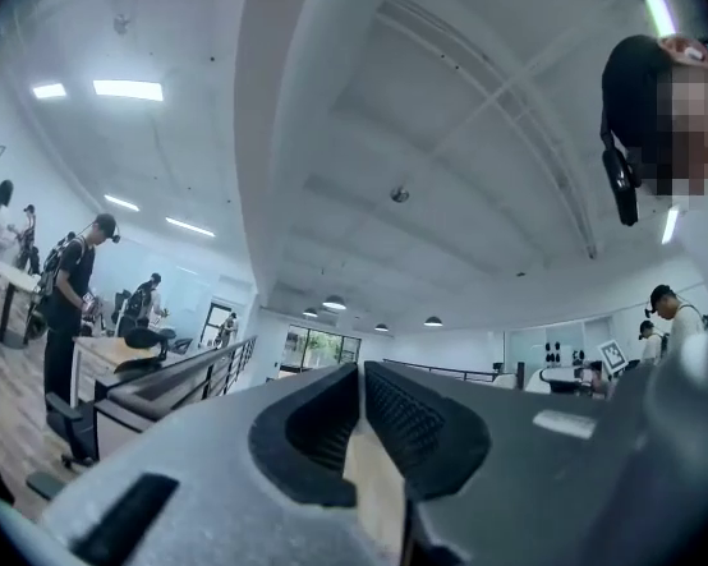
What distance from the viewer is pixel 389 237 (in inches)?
152.29

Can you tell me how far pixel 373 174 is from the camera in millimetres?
2537

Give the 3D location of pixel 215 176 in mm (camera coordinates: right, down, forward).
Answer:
(-2625, -1954, 2862)

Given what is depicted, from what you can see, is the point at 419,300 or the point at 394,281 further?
the point at 419,300

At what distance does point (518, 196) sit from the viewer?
7.376 ft

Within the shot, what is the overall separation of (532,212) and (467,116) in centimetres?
215.6

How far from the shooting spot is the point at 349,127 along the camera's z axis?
1896 mm

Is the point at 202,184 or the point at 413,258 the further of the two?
the point at 413,258

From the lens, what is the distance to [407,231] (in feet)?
11.914

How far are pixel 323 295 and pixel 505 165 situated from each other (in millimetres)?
6154

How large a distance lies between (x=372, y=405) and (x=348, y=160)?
287.3 cm

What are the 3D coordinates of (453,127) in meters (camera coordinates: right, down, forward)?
(1.133, -1.764, 1.652)

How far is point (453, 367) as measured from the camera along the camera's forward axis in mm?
5461

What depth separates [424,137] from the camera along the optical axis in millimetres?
1865

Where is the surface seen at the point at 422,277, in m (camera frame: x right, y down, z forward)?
(1.951, -0.134, 5.324)

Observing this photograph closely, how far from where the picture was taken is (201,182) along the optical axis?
116.71 inches

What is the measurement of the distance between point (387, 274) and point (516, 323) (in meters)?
3.806

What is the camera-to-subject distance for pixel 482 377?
15.349 ft

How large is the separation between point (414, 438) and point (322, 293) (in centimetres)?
682.4

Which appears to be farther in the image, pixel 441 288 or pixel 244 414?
pixel 441 288

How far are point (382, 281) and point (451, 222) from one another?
283.4 cm

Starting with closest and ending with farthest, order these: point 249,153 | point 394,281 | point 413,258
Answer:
point 249,153
point 413,258
point 394,281

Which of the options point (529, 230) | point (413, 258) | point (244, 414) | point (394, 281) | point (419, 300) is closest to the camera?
point (244, 414)
